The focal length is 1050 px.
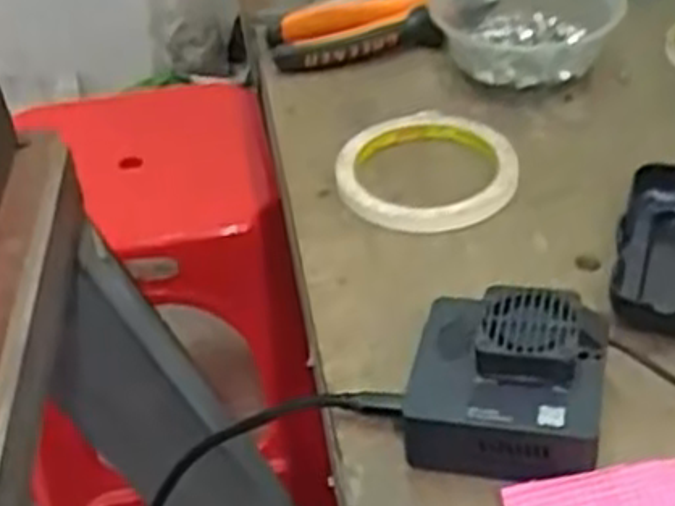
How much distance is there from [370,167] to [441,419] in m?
0.204

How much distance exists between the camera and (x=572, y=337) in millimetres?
413

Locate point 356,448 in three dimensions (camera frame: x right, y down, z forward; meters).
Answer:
(0.008, 0.082, 0.441)

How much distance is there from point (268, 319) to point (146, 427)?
20.4 cm

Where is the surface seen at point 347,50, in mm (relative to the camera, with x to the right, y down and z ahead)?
(7, -124, 658)

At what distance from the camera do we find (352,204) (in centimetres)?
54.7

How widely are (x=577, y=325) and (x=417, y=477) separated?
89 millimetres

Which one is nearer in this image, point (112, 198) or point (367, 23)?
point (367, 23)

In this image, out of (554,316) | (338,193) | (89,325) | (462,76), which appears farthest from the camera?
(89,325)

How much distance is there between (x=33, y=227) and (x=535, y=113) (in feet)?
0.969

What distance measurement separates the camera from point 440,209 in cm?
54.0

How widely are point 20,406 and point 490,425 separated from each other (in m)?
0.282

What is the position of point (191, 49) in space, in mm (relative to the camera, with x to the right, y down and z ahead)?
(-209, -292, 1567)

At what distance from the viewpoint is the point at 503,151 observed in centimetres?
56.9

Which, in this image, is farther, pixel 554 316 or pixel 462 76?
pixel 462 76

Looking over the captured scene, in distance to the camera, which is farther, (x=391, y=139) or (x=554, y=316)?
(x=391, y=139)

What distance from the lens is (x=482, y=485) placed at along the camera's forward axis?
0.409 meters

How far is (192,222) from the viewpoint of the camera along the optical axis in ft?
3.623

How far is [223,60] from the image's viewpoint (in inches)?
62.77

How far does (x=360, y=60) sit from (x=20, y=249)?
23.2 cm

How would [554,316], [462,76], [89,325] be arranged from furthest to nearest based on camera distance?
[89,325], [462,76], [554,316]

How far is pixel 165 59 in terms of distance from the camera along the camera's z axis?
1.613m

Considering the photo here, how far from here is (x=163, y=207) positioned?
109.1 centimetres
